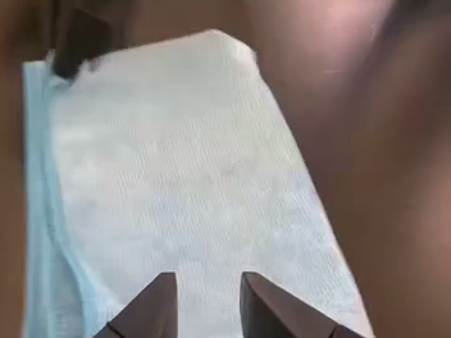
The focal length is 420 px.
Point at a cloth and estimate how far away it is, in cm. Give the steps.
Location: (171, 187)
Endpoints: (28, 251), (317, 200)
Size in the image = √((317 - 28)² + (251 - 200)²) = 293 px
Physical size ≈ 16.5 cm
Depth = focal length · physical size / size in the image = 420 · 16.5 / 293 = 23.7 cm
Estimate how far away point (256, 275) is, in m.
0.102
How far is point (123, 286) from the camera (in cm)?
19.7
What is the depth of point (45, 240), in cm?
20.2
